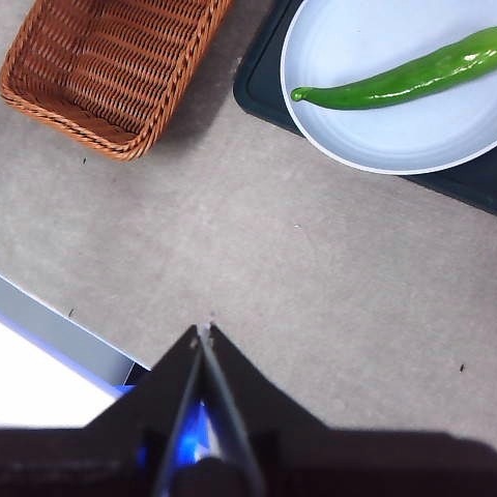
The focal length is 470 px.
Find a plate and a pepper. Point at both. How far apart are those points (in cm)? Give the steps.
Plate: at (350, 136), depth ≈ 39.4 cm
Pepper: at (407, 76), depth ≈ 36.3 cm
Difference across the image ≈ 5.2 cm
Depth difference = 39.4 - 36.3 = 3.1 cm
Straight-line distance = √(difference across the image² + depth difference²) = √(5.2² + 3.1²) = 6.1 cm
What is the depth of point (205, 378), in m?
0.115
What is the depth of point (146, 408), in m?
0.085
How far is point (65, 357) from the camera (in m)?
0.465
